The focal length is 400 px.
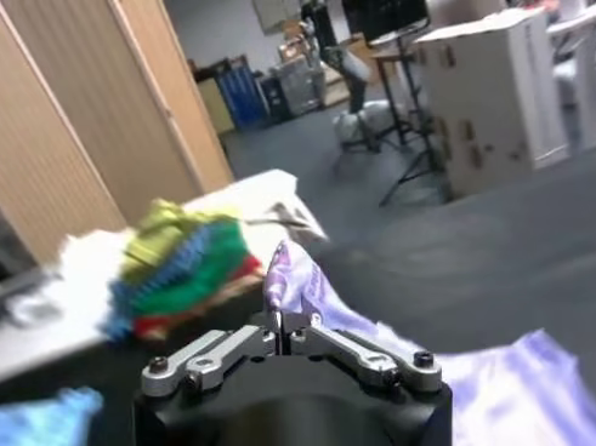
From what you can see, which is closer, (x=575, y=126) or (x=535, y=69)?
(x=535, y=69)

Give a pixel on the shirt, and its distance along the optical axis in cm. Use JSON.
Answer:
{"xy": [517, 389], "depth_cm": 32.1}

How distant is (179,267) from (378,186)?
2290 mm

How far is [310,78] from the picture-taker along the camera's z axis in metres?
5.882

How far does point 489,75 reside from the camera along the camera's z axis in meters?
1.342

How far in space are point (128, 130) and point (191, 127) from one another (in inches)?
13.88

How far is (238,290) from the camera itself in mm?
615

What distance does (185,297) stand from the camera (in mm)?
601

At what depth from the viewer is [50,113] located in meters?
1.819

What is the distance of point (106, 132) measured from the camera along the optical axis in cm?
191.9

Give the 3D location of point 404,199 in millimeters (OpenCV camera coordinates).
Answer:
(628, -140, 2436)

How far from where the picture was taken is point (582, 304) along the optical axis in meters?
0.378

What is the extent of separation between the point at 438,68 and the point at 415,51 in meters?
0.177

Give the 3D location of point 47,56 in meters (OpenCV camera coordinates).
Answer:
(-1.167, -0.779, 1.753)

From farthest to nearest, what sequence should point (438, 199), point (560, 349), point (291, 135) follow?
point (291, 135)
point (438, 199)
point (560, 349)

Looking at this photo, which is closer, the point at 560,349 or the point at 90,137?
the point at 560,349

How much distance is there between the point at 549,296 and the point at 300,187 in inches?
118.00

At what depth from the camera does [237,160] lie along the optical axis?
5.195 m

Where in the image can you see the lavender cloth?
(293, 281)
